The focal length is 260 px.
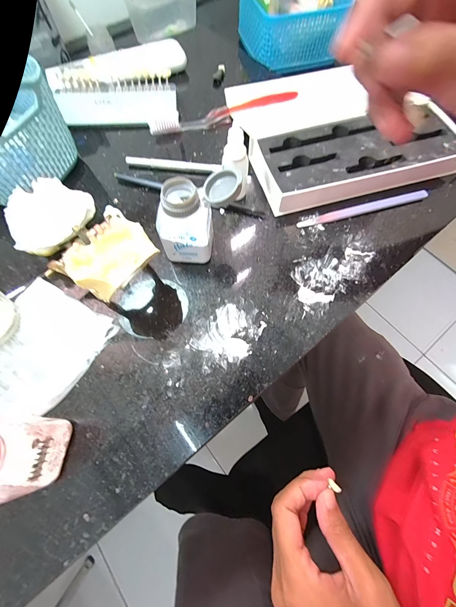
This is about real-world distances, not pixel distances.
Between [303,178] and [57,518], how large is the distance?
0.33 m

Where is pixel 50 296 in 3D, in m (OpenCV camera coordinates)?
(-0.155, -0.006, 0.230)

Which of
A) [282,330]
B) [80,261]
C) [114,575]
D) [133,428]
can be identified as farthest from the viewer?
[114,575]

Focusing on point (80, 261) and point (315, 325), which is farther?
point (315, 325)

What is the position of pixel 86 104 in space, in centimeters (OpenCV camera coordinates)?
(-17.0, -24.1, 31.7)

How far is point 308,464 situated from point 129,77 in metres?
0.67

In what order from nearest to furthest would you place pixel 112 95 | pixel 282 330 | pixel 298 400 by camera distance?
1. pixel 282 330
2. pixel 112 95
3. pixel 298 400

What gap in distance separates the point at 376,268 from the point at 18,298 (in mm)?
324

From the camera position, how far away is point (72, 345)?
0.22m

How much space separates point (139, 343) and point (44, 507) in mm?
122

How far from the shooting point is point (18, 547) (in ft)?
0.55

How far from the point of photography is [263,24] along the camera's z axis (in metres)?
0.35

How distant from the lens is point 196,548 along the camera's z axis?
1.134 feet

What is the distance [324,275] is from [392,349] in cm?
35.7

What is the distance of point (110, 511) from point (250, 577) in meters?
0.25

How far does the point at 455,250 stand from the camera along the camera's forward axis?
1001 mm

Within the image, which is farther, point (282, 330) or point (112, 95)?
point (112, 95)

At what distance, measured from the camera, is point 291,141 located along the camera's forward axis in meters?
0.28

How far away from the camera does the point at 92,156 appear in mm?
302

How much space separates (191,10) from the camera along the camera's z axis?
0.41 m

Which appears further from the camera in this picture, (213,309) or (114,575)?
(114,575)

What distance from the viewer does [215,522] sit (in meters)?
0.38

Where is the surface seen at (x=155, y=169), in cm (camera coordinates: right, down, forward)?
(-8.2, -15.0, 29.4)
